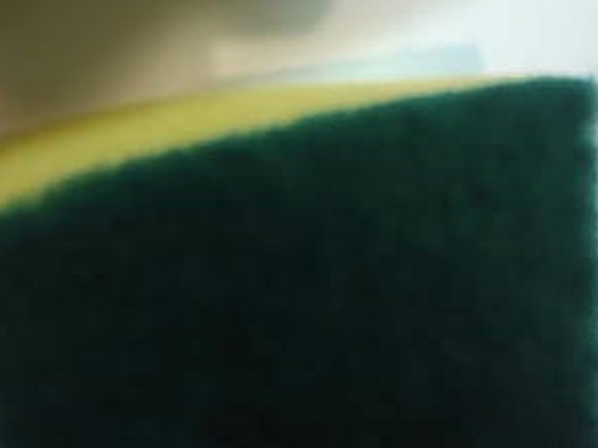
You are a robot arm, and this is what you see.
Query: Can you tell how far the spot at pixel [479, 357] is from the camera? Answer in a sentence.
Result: The spot at pixel [479, 357] sits about 89 millimeters away.
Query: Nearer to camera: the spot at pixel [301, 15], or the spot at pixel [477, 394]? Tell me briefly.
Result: Closer: the spot at pixel [477, 394]
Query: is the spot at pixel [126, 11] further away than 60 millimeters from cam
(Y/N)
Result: Y.
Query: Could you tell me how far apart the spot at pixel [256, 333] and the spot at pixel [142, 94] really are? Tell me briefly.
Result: Around 35 millimeters.
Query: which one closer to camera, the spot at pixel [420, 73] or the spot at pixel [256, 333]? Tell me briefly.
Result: Should be the spot at pixel [256, 333].
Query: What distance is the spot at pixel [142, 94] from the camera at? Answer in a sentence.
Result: I'd estimate 104 millimeters.
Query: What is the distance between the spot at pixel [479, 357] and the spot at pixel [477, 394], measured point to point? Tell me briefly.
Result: Looks like 4 millimeters.
